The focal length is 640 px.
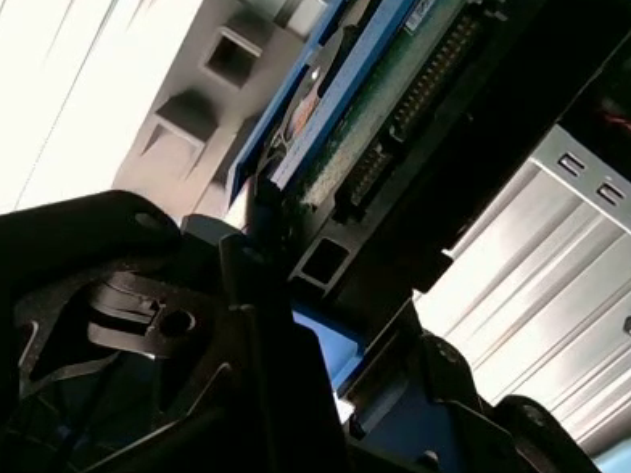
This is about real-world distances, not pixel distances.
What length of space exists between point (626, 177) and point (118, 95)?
1.073 ft

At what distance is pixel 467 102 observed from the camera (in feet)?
0.382

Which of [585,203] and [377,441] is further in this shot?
[585,203]

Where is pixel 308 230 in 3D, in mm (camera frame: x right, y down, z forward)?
(-2, -1, 131)

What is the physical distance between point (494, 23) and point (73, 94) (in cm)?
39.9

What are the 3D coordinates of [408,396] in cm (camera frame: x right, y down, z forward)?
(1.7, 3.0, 12.0)

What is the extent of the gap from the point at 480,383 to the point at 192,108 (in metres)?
0.323

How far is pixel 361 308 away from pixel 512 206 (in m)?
0.365

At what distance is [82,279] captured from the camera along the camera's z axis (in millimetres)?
93

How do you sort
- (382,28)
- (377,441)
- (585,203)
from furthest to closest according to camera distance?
(585,203), (382,28), (377,441)

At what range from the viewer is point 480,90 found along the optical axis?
0.116 meters

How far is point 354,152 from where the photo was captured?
0.129 meters

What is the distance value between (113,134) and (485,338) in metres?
0.330

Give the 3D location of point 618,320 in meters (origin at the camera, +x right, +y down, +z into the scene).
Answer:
(0.234, 0.066, 0.506)

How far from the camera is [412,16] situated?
136 mm

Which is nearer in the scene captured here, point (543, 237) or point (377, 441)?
point (377, 441)

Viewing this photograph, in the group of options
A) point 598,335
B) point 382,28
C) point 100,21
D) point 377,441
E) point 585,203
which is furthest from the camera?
point 598,335

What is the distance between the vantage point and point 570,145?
271mm

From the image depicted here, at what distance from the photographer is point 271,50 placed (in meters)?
0.424

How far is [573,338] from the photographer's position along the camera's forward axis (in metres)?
0.516

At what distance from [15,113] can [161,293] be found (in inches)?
16.27

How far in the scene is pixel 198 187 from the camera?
1.528ft

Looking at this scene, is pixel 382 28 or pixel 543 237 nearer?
pixel 382 28
